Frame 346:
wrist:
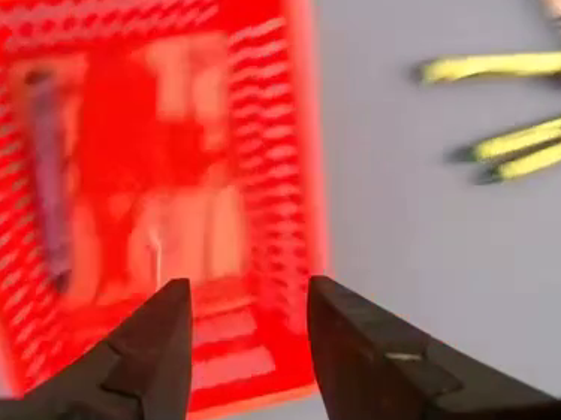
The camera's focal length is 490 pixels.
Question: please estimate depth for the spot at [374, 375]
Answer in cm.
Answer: 7.7 cm

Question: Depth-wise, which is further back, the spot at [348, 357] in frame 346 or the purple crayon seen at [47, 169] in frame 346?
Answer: the purple crayon seen at [47, 169] in frame 346

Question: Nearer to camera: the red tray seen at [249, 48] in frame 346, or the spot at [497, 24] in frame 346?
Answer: the red tray seen at [249, 48] in frame 346

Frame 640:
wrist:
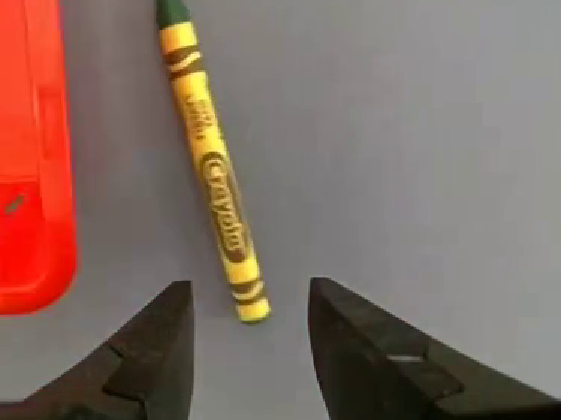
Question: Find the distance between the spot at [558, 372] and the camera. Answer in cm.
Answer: 15.9 cm

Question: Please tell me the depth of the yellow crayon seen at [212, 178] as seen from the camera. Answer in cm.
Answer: 12.1 cm

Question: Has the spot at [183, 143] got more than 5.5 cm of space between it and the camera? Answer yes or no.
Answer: yes

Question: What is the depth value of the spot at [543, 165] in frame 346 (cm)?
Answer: 25.8 cm

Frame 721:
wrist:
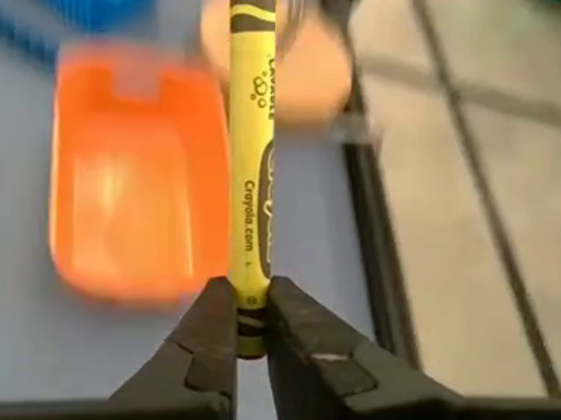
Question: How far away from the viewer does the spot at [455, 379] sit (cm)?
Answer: 143.5 cm

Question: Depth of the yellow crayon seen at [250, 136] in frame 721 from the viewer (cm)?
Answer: 9.1 cm

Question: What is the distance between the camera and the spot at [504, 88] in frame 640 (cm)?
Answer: 14.2 cm

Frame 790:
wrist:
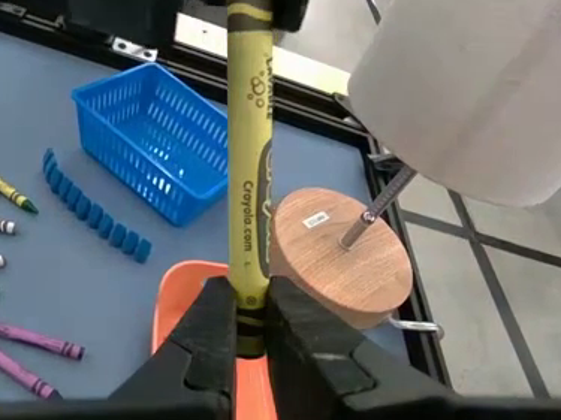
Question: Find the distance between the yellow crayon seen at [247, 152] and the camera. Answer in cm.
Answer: 9.1 cm

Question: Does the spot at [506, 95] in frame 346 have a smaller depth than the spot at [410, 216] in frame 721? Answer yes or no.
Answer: yes

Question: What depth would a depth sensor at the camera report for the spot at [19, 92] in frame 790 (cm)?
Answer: 45.1 cm

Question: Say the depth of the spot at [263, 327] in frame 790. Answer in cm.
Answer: 10.0 cm

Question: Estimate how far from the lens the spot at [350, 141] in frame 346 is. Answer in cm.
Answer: 22.7 cm

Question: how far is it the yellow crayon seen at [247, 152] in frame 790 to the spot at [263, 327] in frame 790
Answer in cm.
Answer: 3.6 cm

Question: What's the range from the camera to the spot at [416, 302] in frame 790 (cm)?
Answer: 46.6 cm

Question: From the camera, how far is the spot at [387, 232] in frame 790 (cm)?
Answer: 49.3 cm

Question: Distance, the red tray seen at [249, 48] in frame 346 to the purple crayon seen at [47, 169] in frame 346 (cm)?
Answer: 9.1 cm

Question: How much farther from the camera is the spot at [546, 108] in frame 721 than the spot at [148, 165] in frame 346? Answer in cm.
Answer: 229.6 cm

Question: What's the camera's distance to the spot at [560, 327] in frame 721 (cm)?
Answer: 173.4 cm

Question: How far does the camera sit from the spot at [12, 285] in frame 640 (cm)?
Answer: 7.0 cm

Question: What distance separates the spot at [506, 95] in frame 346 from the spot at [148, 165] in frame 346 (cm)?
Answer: 16.9 cm

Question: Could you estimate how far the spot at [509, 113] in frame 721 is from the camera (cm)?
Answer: 233.3 cm

